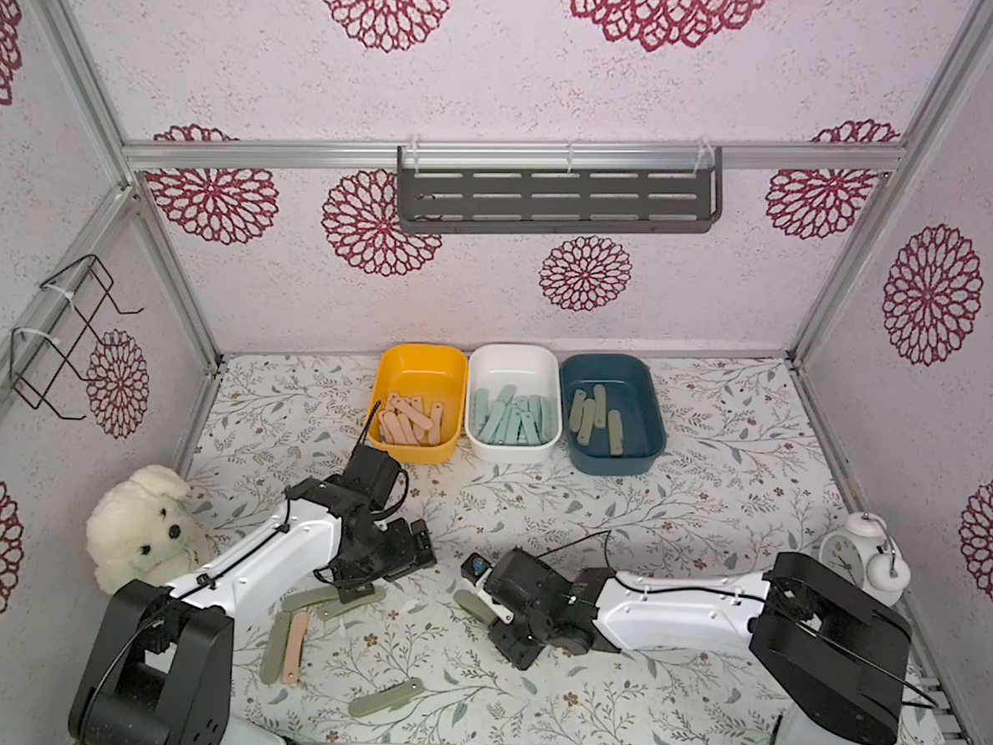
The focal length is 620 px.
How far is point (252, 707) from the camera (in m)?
0.825
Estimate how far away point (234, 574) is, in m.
0.505
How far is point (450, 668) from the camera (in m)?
0.860
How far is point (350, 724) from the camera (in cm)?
81.4
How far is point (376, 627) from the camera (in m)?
0.898
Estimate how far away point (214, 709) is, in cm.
46.0
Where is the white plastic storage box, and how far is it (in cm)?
(533, 370), 117.0 cm
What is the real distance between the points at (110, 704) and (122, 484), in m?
0.423
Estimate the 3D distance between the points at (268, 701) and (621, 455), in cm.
66.2
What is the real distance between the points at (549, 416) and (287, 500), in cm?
60.7
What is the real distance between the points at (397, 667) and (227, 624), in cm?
46.2
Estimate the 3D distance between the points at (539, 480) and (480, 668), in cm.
32.2
